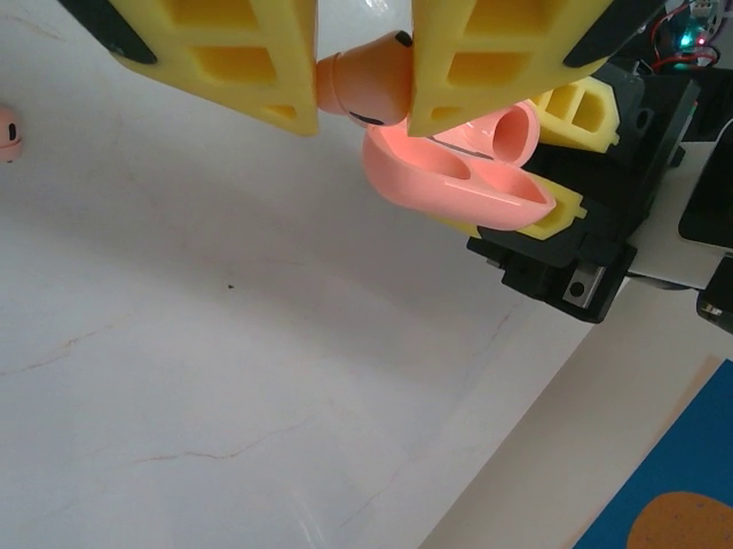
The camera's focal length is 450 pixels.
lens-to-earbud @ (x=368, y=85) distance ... 82mm
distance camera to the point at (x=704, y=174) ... 141mm
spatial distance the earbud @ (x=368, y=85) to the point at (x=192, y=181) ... 181mm
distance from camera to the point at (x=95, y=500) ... 296mm
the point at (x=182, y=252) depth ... 251mm
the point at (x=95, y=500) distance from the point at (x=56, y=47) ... 274mm
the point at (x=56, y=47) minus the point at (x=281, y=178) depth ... -80mm
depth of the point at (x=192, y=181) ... 236mm
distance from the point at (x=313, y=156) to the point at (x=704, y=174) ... 192mm
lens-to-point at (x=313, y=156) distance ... 267mm
